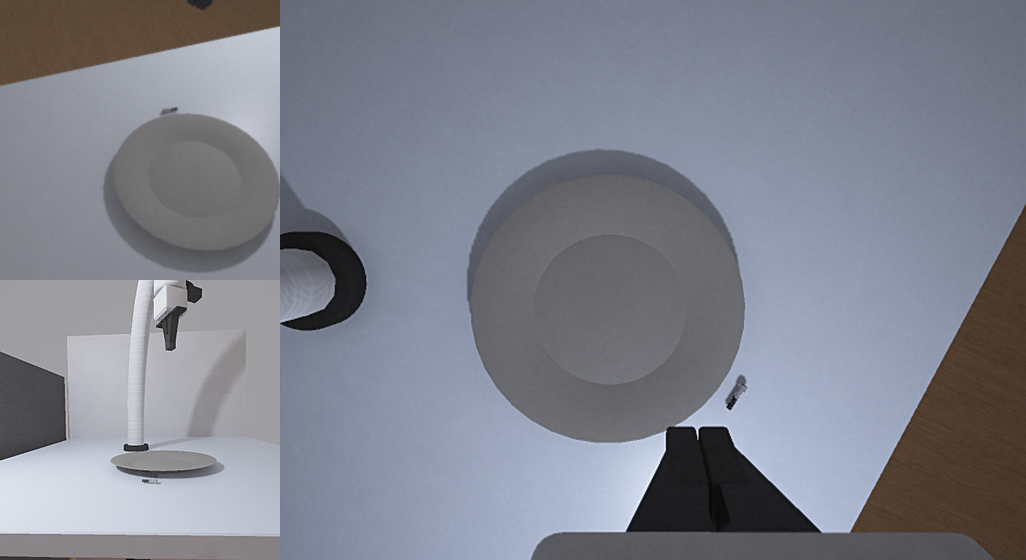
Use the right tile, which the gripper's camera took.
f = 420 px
Q: Give the depth of the spot at column 951, row 405 relative to the camera. Measure in cm. Round it. Answer in JSON.
A: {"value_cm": 146}
Q: For this image, determine the depth of the spot at column 431, row 458. Measure in cm. Round it. Answer in JSON.
A: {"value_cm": 42}
Q: Please tell me the depth of the plate @ column 608, row 308 as seen from the camera. Measure in cm. Round it. Answer in JSON.
A: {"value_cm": 41}
Q: Pick the nearer of the spot at column 403, row 43 and the spot at column 858, row 360. Answer in JSON.
A: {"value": "spot at column 403, row 43"}
